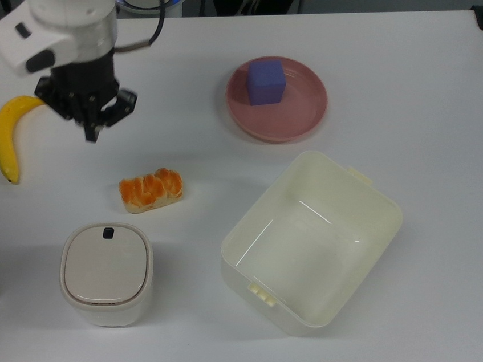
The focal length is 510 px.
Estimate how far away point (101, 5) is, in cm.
48.8
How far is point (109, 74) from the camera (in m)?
0.59
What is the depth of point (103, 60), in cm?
55.4
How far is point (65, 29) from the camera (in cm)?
49.1
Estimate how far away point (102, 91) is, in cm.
60.8
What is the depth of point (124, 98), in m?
0.63
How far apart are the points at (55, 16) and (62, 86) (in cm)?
10.6
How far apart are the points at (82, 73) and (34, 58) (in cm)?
6.5
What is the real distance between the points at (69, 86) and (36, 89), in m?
0.08
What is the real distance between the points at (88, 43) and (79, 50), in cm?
1.2
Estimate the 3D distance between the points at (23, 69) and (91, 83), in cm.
8.6
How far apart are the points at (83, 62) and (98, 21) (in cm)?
6.3
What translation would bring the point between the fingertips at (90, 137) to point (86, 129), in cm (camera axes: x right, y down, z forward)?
0.1, -0.7, -2.7
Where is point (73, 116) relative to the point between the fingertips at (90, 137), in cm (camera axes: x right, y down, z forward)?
-1.4, -2.1, -4.6
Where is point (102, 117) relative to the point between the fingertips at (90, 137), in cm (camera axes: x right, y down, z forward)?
2.6, -1.9, -4.9
